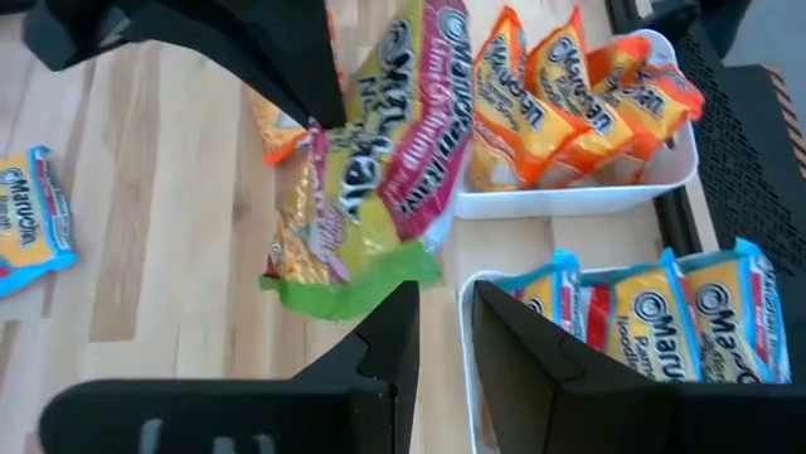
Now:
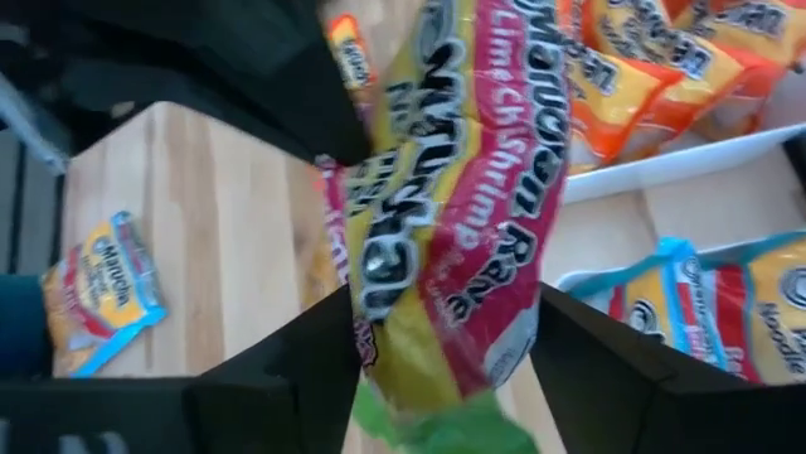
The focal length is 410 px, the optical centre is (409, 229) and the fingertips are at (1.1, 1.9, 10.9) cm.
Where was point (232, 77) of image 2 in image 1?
[266, 49]
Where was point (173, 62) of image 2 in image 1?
[219, 25]
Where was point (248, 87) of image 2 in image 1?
[277, 60]
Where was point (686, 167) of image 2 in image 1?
[585, 202]
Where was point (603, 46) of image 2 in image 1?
[540, 93]
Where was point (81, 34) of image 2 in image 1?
out of view
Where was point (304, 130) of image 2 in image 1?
[304, 96]
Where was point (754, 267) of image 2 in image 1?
[618, 288]
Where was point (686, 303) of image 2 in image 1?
[566, 303]
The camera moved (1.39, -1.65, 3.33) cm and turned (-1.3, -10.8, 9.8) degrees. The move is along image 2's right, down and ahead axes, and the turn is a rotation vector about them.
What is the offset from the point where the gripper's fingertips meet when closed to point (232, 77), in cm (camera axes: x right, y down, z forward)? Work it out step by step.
Same point in image 1: (266, 49)
Lens distortion: small
Without the rotation = (266, 49) rotated by (1.3, 10.8, -9.8) degrees = (319, 67)
Parallax in x = 319 − 232 = 87 px
Pixels from centre = 319 − 409 = -90 px
Depth = (focal length × move right − pixels from centre × move ahead) ÷ parallax = (410 × 1.39 − (-90) × 3.33) ÷ 87 = (569.9 − (-299.7)) ÷ 87 = 869.6 ÷ 87 = 10.0 cm
Right of the camera = (x − centre x) × depth ÷ focal length = (232 − 409) × 10.0 ÷ 410 = -4.3 cm
Down from the camera = (y − centre y) × depth ÷ focal length = (77 − 229) × 10.0 ÷ 410 = -3.7 cm
From the fingertips = (right, down, depth) − fingertips = (-4.3, -3.7, 10.0) − (1.1, 1.9, 10.9) = (-5.4, -5.6, -0.9) cm
Would closing now pinch that exact spot? no
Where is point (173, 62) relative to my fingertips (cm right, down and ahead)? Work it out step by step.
Same point in image 1: (219, 25)
Lens distortion: small
Without the rotation = (219, 25) rotated by (1.3, 10.8, -9.8) degrees = (275, 55)
Parallax in x = 275 − 173 = 102 px
Pixels from centre = 275 − 409 = -134 px
Depth = (focal length × move right − pixels from centre × move ahead) ÷ parallax = (410 × 1.39 − (-134) × 3.33) ÷ 102 = (569.9 − (-446.22)) ÷ 102 = 1016.12 ÷ 102 = 10.0 cm
Right of the camera = (x − centre x) × depth ÷ focal length = (173 − 409) × 10.0 ÷ 410 = -5.8 cm
Down from the camera = (y − centre y) × depth ÷ focal length = (62 − 229) × 10.0 ÷ 410 = -4.1 cm
From the fingertips = (right, down, depth) − fingertips = (-5.8, -4.1, 10.0) − (1.1, 1.9, 10.9) = (-6.9, -6.0, -0.9) cm
Would closing now pinch that exact spot? no
